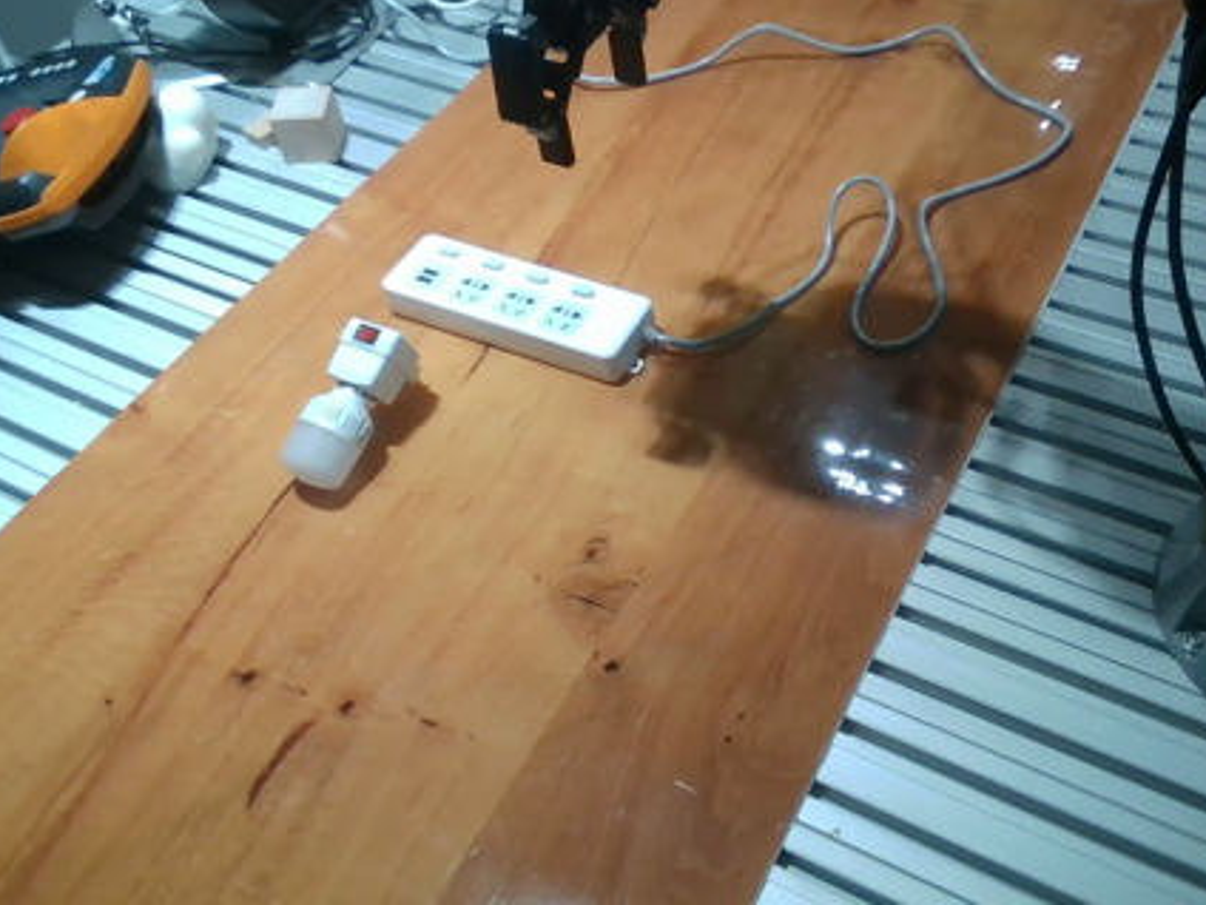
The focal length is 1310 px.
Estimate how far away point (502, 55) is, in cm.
73.3
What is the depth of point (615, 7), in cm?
78.1
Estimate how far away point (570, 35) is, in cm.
75.9
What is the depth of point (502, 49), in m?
0.731
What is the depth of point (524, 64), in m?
0.729
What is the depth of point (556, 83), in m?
0.765
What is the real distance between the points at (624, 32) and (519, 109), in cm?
11.4
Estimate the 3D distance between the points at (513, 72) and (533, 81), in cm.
1.2
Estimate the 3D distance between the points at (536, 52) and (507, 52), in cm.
1.6
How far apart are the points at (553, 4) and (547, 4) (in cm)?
0.3
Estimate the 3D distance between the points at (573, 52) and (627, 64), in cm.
9.6
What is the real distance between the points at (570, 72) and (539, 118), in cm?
3.4
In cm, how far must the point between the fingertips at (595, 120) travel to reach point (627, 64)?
4.6
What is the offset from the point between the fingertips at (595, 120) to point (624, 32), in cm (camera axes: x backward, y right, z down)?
0.4, 1.9, -5.6
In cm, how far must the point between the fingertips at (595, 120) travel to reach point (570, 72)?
7.8
